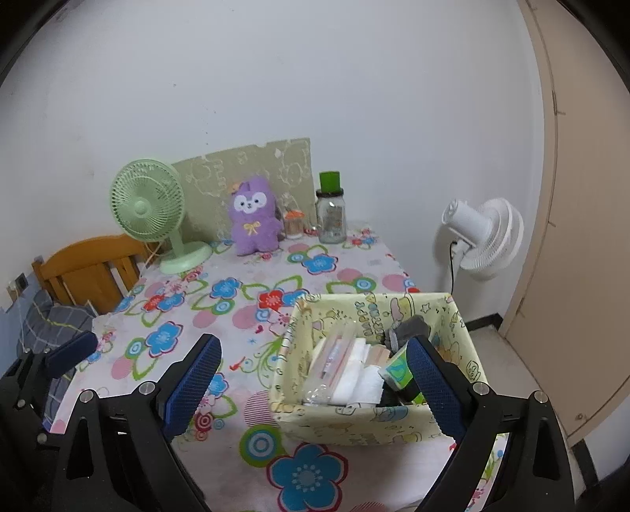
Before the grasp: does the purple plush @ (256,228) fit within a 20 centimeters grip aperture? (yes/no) yes
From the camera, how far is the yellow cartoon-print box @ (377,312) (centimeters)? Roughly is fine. 29 centimeters
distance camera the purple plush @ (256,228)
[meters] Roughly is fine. 0.62 meters
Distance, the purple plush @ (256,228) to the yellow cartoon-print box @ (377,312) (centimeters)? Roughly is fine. 43 centimeters
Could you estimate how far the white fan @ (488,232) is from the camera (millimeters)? 604 millimeters
